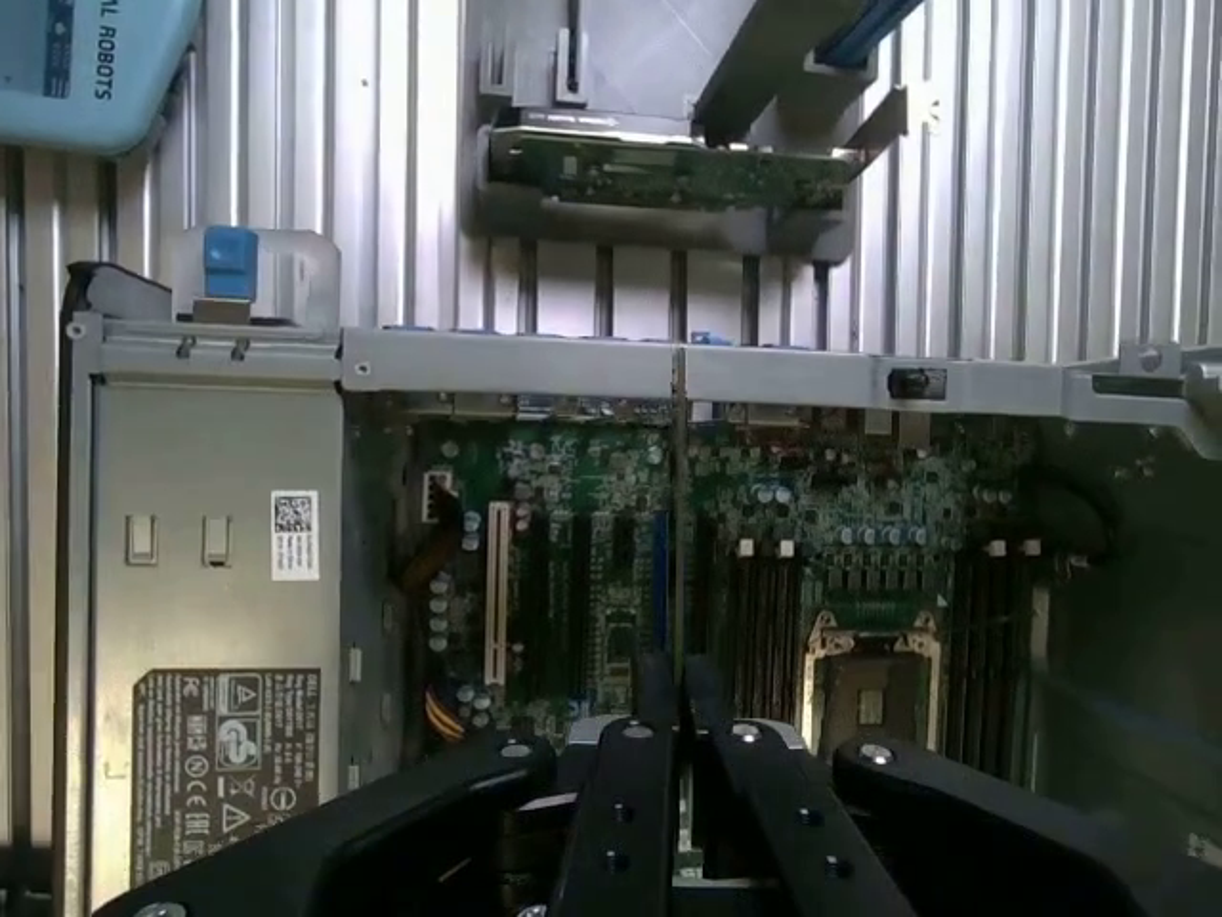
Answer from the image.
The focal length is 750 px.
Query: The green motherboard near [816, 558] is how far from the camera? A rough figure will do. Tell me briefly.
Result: Close to 385 mm.
